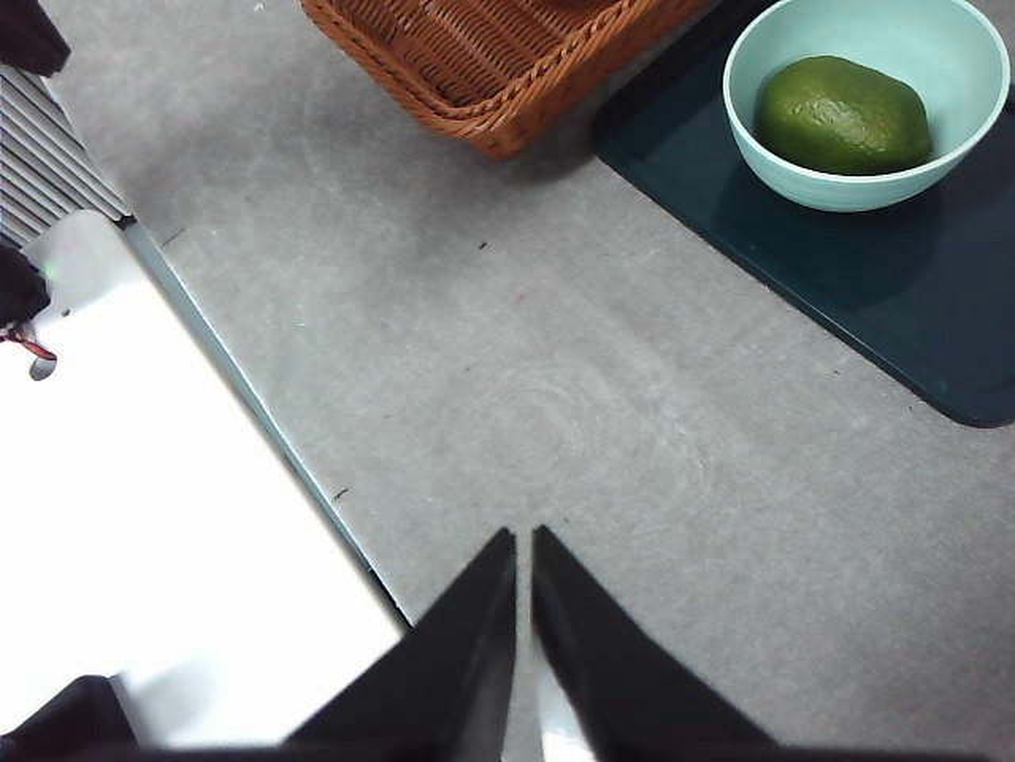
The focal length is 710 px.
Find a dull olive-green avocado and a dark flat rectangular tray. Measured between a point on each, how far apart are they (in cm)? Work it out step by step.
Dull olive-green avocado: pixel (841, 116), depth ≈ 32.3 cm
Dark flat rectangular tray: pixel (888, 284), depth ≈ 34.0 cm
Difference across the image ≈ 7.9 cm
Depth difference = 34.0 − 32.3 = 1.7 cm
Straight-line distance = √(difference across the image² + depth difference²) = √(7.9² + 1.7²) = 8.1 cm
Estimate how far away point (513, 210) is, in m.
0.413
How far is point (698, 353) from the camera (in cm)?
35.3
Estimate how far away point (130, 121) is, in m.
0.520
